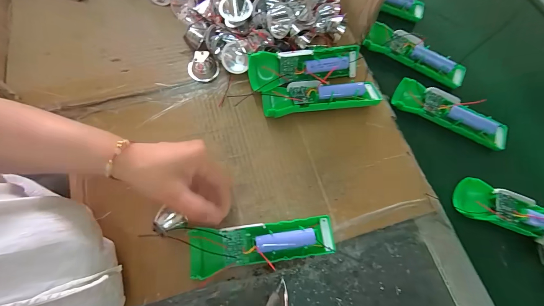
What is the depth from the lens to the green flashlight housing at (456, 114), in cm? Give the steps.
Edge pixels: (394, 89), (506, 137)
Physical size parallel to the image plane ≈ 17.4 cm
Size in pixels = sqrt((506 - 394)^2 + (137 - 89)^2) = 122 px
Focal length ≈ 270 px
Distance = focal length * physical size / size in pixels = 270 * 17.4 / 122 = 38.5 cm
